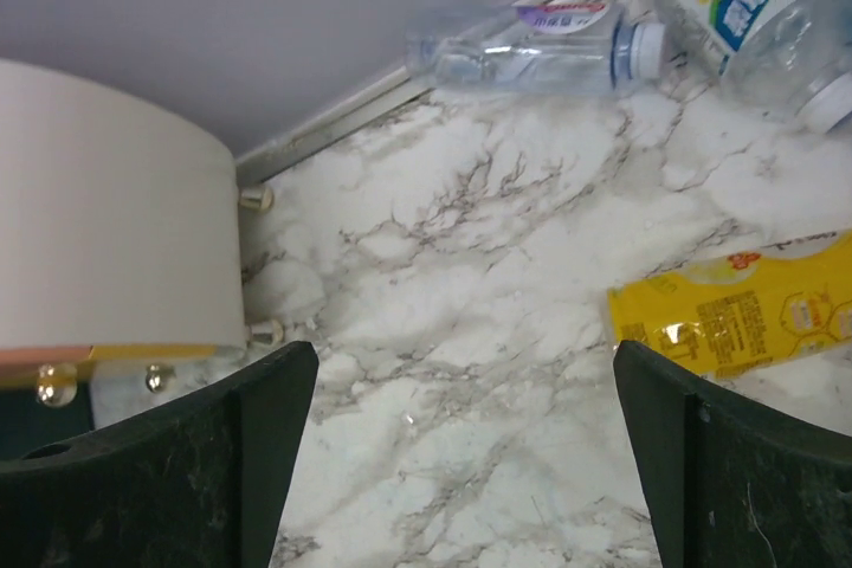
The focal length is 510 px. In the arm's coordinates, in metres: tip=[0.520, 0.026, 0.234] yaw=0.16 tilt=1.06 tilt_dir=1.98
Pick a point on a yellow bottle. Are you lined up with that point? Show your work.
Yellow bottle: pixel (748, 310)
Spot straight below the gripper: (604, 352)
Offset right in the image ≈ 0.086 m
Offset up in the image ≈ 0.021 m
Image right, in the arm's axes = (cos(yaw), sin(yaw)) = (cos(0.16), sin(0.16)) = (0.987, 0.159)
Image up, in the arm's axes = (-sin(yaw), cos(yaw)) = (-0.159, 0.987)
Move = offset right * image right + offset up * image up = 0.086 * (0.987, 0.159) + 0.021 * (-0.159, 0.987) = (0.082, 0.034) m
New position = tip + move = (0.520, 0.026) + (0.082, 0.034) = (0.602, 0.060) m
Length of the move = sqrt(0.082^2 + 0.034^2) = 0.089 m
Lined up (within 0.02 m)? 0.089 >= 0.02, so no
